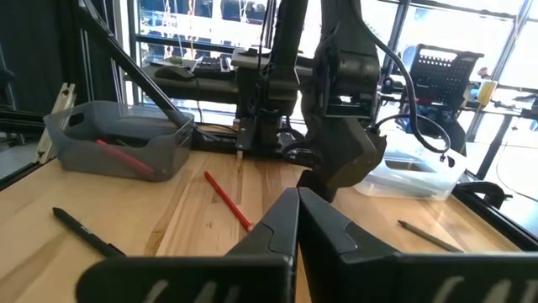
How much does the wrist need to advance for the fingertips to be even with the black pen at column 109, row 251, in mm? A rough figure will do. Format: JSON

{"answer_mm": 130}

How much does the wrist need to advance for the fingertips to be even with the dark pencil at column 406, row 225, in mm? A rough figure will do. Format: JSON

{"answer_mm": 244}

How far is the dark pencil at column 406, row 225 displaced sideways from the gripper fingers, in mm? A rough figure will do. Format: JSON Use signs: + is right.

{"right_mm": 186}

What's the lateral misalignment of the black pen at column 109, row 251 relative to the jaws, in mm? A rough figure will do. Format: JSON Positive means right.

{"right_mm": -182}

